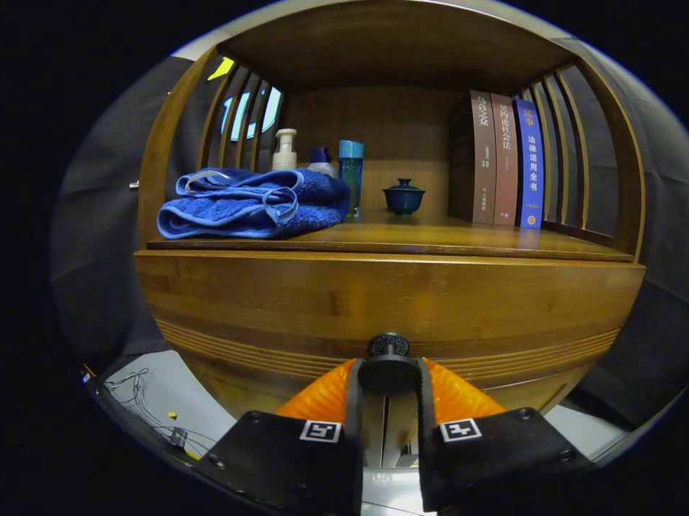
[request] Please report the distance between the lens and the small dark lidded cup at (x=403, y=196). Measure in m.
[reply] 0.350
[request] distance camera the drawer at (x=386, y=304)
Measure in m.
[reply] 0.150
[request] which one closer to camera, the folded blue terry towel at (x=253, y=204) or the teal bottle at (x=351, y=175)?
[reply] folded blue terry towel
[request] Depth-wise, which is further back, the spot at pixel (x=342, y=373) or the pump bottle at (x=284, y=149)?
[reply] pump bottle at (x=284, y=149)
